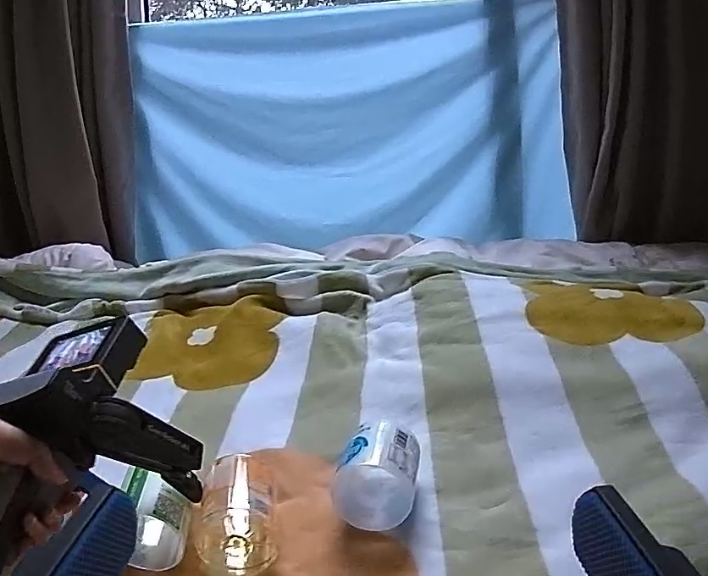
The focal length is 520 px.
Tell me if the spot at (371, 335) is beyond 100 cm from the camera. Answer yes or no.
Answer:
no
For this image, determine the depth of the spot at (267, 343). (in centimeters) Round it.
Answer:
68 cm
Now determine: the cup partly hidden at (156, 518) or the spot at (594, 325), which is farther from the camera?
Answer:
the spot at (594, 325)
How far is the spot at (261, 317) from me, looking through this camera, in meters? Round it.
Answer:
0.73 m
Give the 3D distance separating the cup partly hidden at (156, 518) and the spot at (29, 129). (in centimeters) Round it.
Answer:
102 cm
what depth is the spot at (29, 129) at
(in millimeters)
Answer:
972 mm
